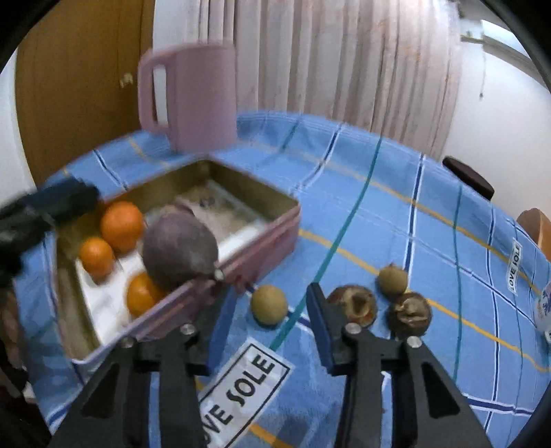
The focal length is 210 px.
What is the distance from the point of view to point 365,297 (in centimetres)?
13.2

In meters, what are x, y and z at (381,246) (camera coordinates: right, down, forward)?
(0.117, 0.011, 0.197)

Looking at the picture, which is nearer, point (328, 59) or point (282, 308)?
point (282, 308)

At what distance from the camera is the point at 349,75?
902 mm

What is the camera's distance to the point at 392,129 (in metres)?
1.263

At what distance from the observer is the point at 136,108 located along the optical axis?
0.725 meters

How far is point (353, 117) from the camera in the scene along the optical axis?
111.3 cm

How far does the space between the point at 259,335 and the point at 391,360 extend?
9.1 centimetres

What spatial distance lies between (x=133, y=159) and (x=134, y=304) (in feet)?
1.115

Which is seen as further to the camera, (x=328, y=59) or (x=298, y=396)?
(x=328, y=59)

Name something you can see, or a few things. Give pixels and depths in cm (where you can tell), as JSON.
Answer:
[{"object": "pink-walled metal tray", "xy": [262, 252], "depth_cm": 14.6}, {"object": "large purple fruit", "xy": [179, 245], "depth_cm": 10.4}, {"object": "patterned cup", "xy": [544, 310]}, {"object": "small greenish-brown fruit", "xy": [269, 305], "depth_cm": 13.0}]

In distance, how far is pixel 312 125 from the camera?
0.341m

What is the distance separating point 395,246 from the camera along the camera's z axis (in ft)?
0.646

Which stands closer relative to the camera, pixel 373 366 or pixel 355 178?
pixel 373 366

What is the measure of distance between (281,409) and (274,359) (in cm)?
3.5

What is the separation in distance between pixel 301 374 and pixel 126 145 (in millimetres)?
478

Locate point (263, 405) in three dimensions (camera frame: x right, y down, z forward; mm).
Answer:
(-3, 101, 96)

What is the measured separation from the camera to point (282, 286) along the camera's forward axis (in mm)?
162
